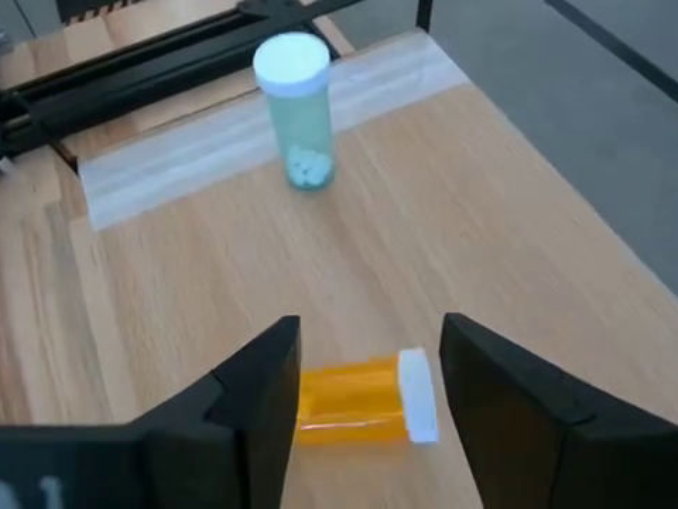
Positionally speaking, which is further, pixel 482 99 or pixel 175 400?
pixel 482 99

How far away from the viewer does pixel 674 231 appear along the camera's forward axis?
1.317 meters

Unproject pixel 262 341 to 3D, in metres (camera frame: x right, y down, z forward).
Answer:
(-0.015, 0.017, 0.088)

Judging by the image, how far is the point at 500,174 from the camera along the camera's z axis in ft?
0.668

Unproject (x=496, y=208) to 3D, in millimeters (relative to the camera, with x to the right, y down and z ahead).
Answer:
(67, -19, 195)

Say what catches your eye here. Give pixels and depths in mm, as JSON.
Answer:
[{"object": "shelf", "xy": [465, 212], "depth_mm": 195}, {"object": "teal bottle", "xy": [294, 105], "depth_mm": 164}, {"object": "orange bottle", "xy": [358, 396], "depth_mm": 146}]

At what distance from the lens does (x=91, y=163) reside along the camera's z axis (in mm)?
220

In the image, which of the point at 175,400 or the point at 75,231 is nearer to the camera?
the point at 175,400

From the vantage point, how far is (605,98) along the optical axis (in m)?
1.604

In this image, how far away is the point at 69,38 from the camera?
0.513 meters

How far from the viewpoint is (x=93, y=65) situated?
0.465m

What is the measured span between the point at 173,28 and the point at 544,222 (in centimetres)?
45.8

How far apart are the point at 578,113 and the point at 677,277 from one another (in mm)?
647

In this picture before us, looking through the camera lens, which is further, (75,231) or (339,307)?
(75,231)

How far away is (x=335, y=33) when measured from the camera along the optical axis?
1.584 ft

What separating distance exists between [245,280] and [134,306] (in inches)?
1.78

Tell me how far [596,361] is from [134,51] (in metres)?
0.498

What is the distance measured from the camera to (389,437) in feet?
0.488
